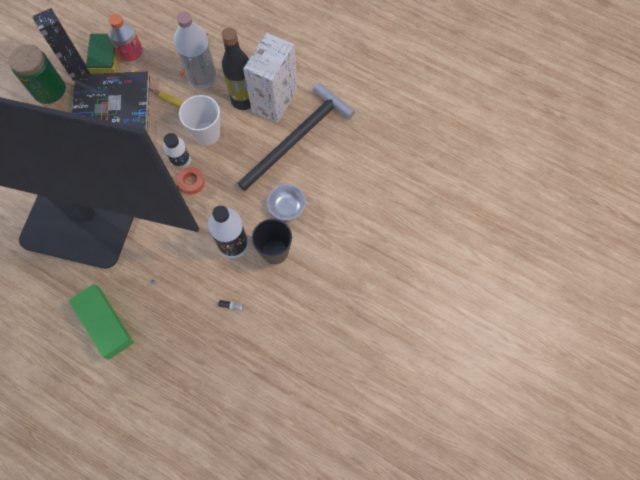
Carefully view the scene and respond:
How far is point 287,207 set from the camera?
1287 mm

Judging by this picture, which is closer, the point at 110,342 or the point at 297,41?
the point at 110,342

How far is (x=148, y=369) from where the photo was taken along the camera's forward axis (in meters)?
1.175

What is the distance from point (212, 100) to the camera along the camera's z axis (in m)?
1.276

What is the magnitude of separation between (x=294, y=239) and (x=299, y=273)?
0.251 ft

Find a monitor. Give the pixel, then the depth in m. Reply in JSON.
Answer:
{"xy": [85, 177], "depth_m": 0.978}

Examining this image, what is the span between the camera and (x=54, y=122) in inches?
31.47

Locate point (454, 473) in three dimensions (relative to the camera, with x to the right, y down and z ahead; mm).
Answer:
(253, 439, 1111)

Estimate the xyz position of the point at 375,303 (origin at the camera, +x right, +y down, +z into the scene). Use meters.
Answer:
(0.114, 0.131, 1.220)

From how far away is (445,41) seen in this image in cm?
143.6

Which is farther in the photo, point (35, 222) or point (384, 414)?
point (35, 222)

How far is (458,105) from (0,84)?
3.533 ft

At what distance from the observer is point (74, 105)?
135.6 centimetres

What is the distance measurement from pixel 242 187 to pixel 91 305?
0.393 metres

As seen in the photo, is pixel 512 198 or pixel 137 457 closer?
pixel 137 457

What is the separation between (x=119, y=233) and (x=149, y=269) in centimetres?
10.3

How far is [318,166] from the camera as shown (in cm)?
132.4

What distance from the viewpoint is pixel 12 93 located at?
1.386m
